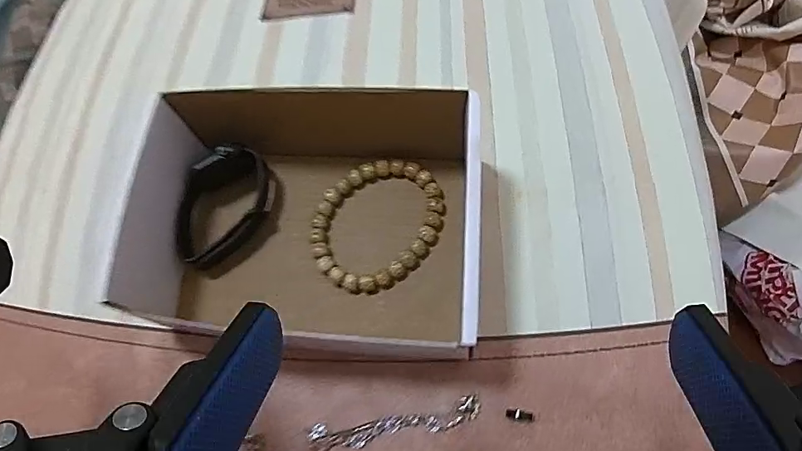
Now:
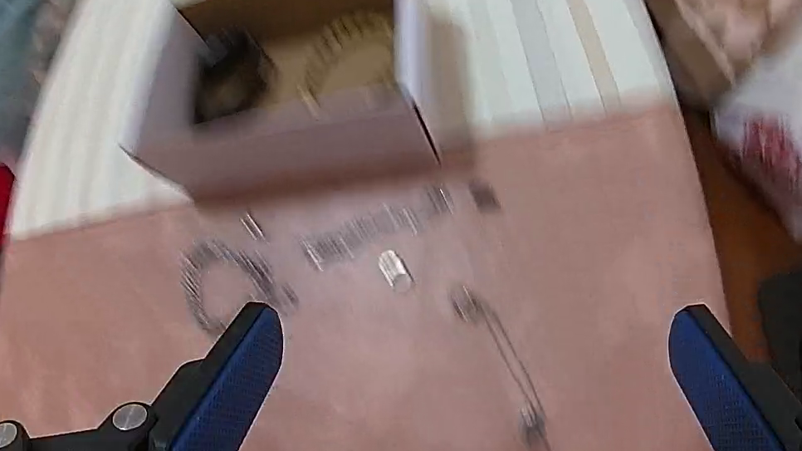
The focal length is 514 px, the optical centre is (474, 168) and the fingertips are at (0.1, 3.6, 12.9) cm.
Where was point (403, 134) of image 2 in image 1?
[445, 353]
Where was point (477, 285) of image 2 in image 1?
out of view
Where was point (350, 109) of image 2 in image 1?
[383, 321]
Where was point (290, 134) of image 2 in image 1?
[302, 327]
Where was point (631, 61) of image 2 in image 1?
[693, 267]
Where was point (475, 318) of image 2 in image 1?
out of view
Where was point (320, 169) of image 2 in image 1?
[333, 351]
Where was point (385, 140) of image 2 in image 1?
[422, 352]
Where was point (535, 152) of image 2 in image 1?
[578, 367]
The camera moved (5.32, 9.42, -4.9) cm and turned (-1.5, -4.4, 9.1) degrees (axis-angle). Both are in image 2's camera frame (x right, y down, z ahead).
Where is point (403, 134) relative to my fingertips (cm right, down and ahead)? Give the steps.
In image 1: (445, 353)
Lens distortion: small
With the camera's turn undone = (445, 353) rotated by (1.5, 4.4, -9.1) degrees = (513, 337)
Disparity in y = 337 - 134 = 203 px
Pixels from centre = 337 - 168 = 169 px
Depth = (focal length × move down - pixels from centre × move ahead) / disparity = (514 × 9.42 - 169 × (-4.9)) / 203 = (4841.88 - (-828.1)) / 203 = 5669.98 / 203 = 27.9 cm
Right of the camera = (x - centre x) × depth / focal length = (403 - 474) × 27.9 / 514 = -3.9 cm
Down from the camera = (y - centre y) × depth / focal length = (134 - 168) × 27.9 / 514 = -1.8 cm
Offset = (right, down, depth) - fingertips = (-3.9, -1.8, 27.9) - (0.1, 3.6, 12.9) = (-4.0, -5.4, 15.0) cm
Between the fingers? no
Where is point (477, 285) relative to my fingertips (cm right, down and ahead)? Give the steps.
In image 1: out of view, so can't triangulate
Estimated depth ≈ 27.1 cm
Right of the camera = (x - centre x) × depth / focal length = (477 - 474) × 27.1 / 514 = 0.2 cm
Down from the camera = (y - centre y) × depth / focal length = (285 - 168) × 27.1 / 514 = 6.2 cm
Offset = (right, down, depth) - fingertips = (0.2, 6.2, 27.1) - (0.1, 3.6, 12.9) = (0.1, 2.6, 14.2) cm
Between the fingers? no
